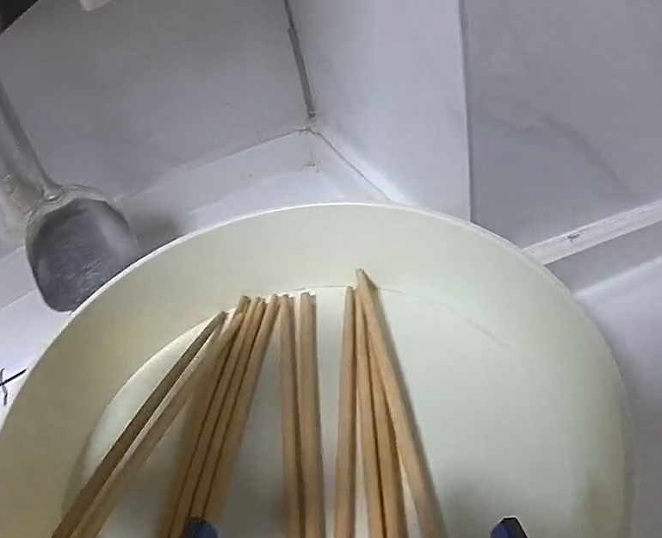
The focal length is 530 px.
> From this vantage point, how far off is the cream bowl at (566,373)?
It's 21.7 cm away.
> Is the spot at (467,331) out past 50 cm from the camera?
no
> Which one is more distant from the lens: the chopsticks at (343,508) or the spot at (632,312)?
Probably the spot at (632,312).
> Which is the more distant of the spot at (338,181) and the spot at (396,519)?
The spot at (338,181), by depth.
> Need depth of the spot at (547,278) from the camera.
Somewhere near 22.4 cm.
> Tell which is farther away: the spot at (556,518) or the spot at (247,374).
The spot at (247,374), it's more distant.
